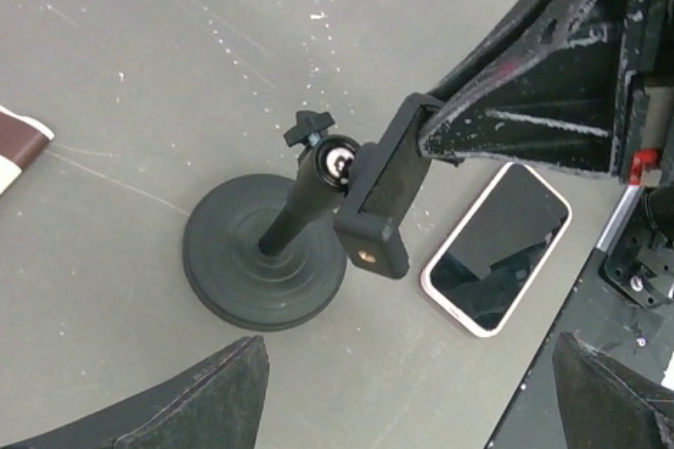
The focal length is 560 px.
The lateral move that lines the hand up with the stand near (x=263, y=268) is 9.9 cm to the left.
The phone near (x=498, y=247) is located 32.2 cm from the end effector's fingertips.
The gripper's remaining advance to be level with the stand near (x=263, y=268) is 16.7 cm.
